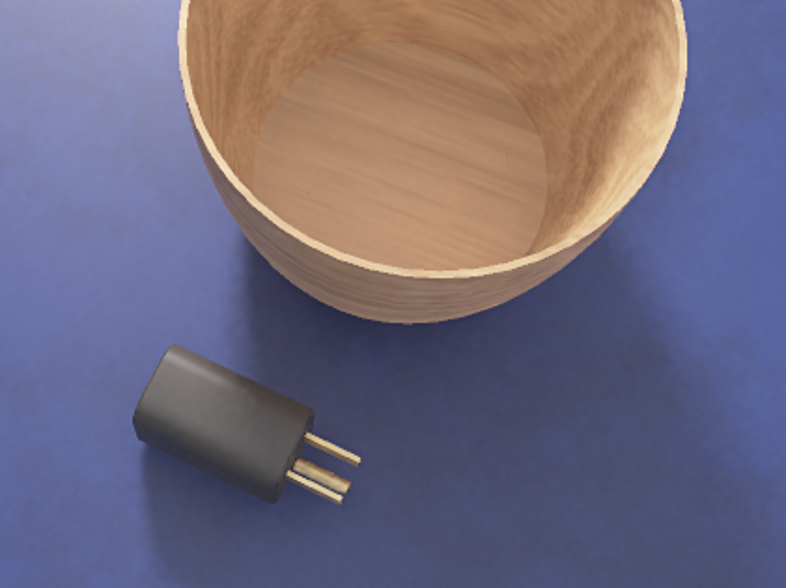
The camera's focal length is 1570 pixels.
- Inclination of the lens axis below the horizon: 71 deg
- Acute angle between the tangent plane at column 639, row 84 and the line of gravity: 8 deg
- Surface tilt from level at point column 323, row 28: 73 deg
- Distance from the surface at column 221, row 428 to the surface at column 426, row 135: 129 mm
